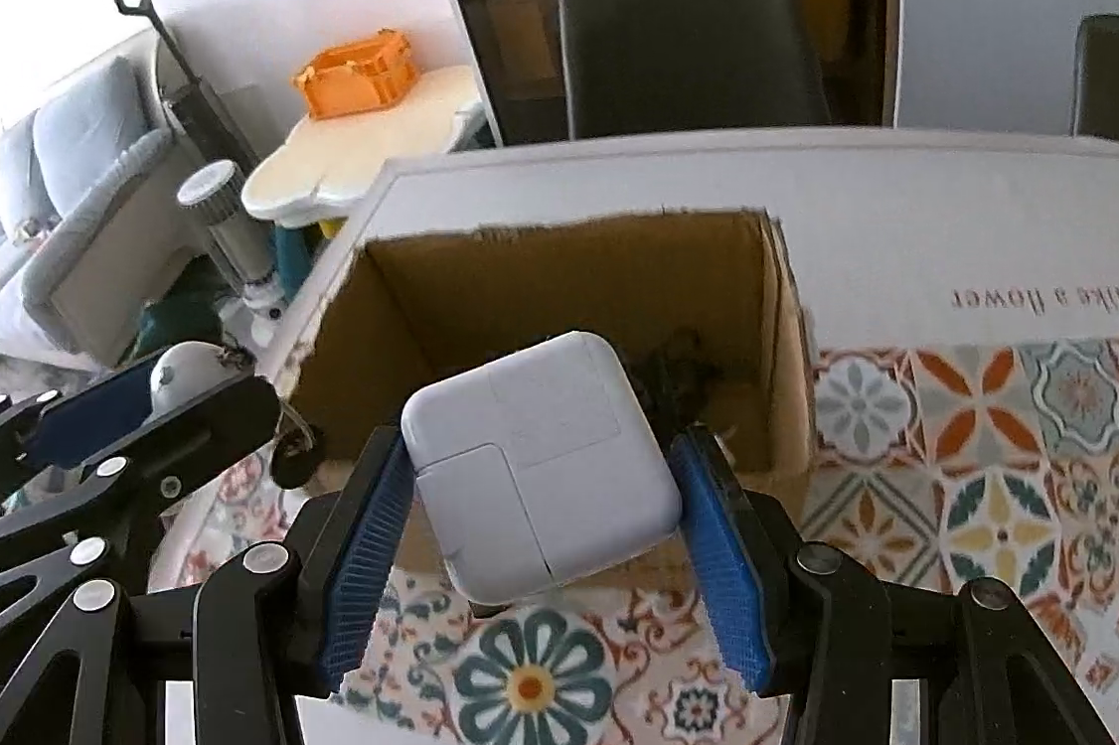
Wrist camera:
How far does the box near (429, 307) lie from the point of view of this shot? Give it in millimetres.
375
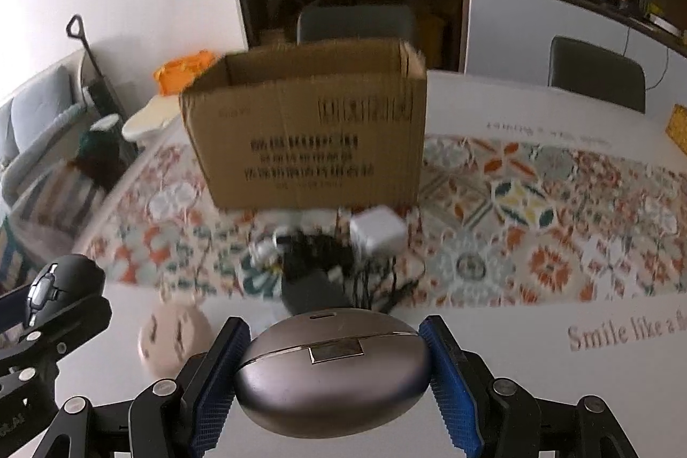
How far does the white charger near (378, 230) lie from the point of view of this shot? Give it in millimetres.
299
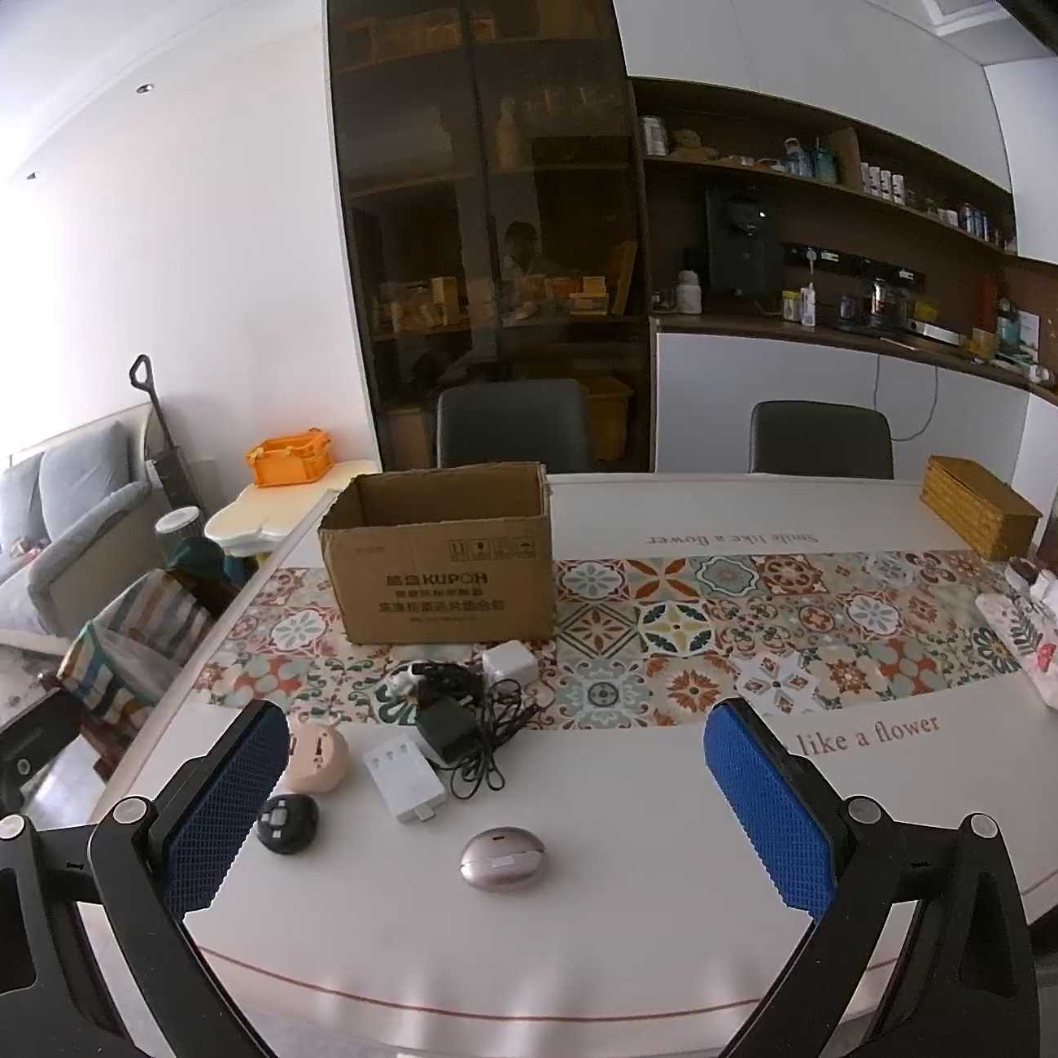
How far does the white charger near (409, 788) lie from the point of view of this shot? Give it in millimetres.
372
